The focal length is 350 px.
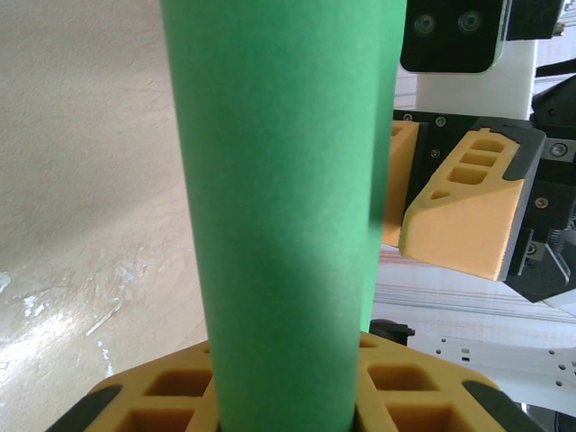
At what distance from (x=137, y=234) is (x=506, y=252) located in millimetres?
199

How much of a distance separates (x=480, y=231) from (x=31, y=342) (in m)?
0.197

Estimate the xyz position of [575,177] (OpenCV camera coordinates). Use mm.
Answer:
(121, -15, 144)

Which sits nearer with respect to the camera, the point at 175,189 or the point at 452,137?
the point at 452,137

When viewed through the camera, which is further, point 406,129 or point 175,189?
point 175,189

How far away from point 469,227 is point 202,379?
0.085m

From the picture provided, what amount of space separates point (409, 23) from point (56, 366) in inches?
9.31

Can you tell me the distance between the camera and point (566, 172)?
146 mm

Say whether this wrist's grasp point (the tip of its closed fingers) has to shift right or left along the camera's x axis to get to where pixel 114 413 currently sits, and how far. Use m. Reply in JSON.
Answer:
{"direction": "left", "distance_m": 0.028}

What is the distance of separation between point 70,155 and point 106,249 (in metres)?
0.056

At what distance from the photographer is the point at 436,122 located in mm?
162

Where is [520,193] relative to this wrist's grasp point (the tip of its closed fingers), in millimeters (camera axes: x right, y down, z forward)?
(70, -40, 10)

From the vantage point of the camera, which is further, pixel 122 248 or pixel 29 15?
pixel 122 248

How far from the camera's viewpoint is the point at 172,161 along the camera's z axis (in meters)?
0.252

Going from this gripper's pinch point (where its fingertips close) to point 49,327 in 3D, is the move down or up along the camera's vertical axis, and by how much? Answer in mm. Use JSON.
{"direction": "down", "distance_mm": 22}

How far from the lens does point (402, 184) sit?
0.156 meters

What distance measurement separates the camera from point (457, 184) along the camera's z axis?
0.356 ft

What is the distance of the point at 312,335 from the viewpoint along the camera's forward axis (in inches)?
1.93

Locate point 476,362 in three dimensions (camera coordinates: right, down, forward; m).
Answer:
(0.221, 0.171, 0.399)

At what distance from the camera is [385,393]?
60 millimetres

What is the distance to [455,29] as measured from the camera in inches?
5.73

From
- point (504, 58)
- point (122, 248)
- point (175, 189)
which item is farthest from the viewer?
point (175, 189)

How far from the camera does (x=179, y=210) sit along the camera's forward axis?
26.0 cm

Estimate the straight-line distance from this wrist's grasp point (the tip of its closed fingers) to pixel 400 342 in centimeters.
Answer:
40.4

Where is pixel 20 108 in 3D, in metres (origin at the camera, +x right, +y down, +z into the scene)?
(-0.120, -0.048, 0.158)

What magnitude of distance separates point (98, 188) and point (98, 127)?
0.113 ft

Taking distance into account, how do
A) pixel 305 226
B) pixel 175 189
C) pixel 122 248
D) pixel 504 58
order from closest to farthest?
pixel 305 226 → pixel 504 58 → pixel 122 248 → pixel 175 189
